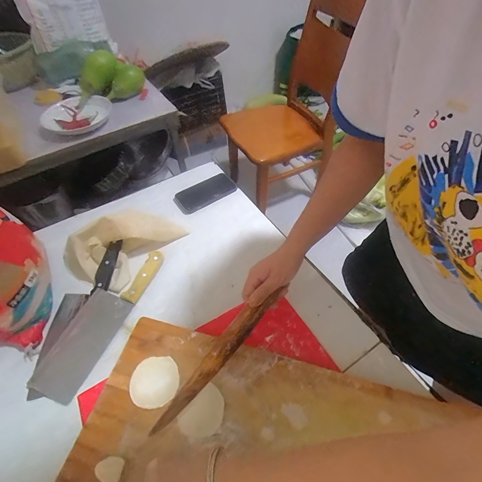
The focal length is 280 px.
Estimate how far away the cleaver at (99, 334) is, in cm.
50.5
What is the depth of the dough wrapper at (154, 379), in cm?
42.0
